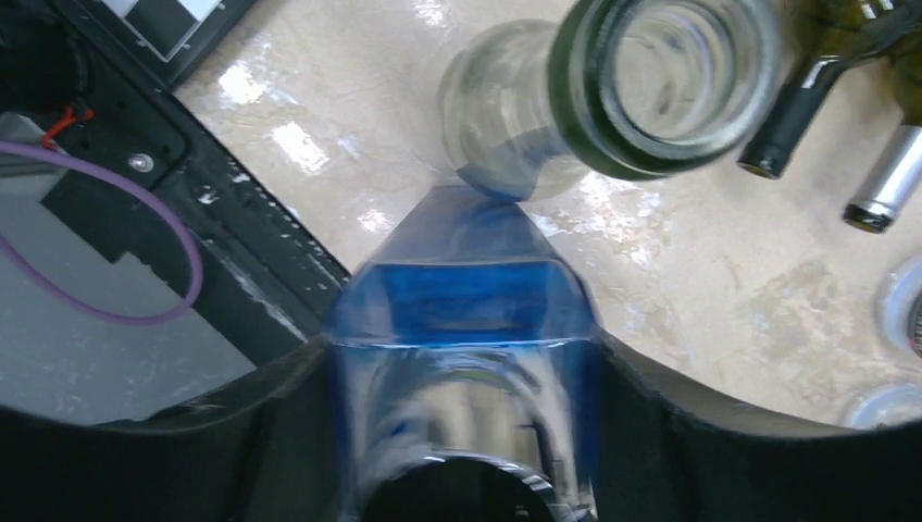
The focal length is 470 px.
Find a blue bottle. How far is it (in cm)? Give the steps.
Position in the image: (465, 347)
Opposite edges: (331, 354), (601, 354)
Apparent span = 601 − 331 = 270 px
Real span ≈ 6.1 cm
Depth = focal length × real span / apparent span = 470 × 6.1 / 270 = 10.6 cm
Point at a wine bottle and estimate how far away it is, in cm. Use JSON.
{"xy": [879, 201], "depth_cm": 31.5}
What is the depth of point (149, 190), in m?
0.347
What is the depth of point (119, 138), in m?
0.334
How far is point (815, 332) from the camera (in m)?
0.405
